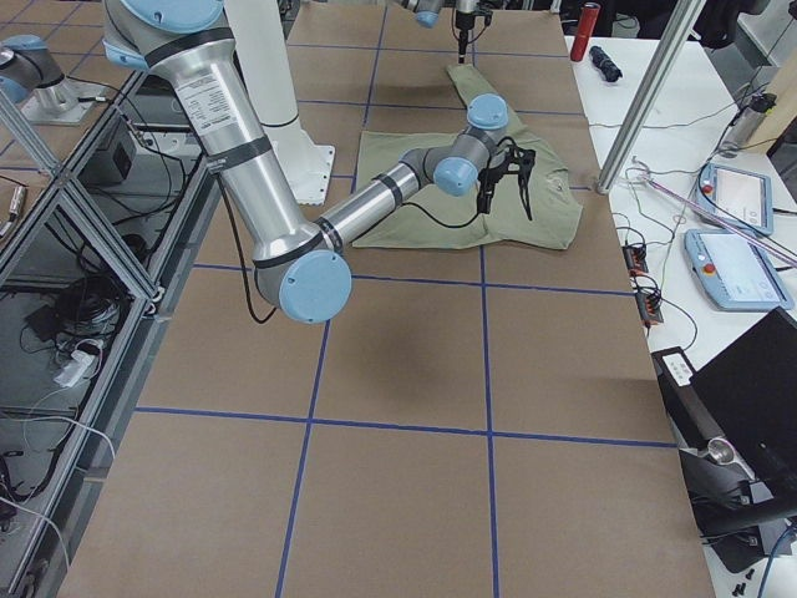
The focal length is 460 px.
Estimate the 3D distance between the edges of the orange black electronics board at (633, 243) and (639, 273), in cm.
9.1
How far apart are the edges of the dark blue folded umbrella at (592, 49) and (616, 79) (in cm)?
22.9
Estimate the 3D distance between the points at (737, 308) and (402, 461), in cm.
105.8
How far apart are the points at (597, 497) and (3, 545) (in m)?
1.853
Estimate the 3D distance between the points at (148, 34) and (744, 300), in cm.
151.8
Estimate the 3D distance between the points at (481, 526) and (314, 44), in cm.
193.3
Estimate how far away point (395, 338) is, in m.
1.142
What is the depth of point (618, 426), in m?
1.016
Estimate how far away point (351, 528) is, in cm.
89.9
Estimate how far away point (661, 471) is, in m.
0.961
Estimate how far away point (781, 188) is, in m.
1.612
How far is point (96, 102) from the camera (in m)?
1.739
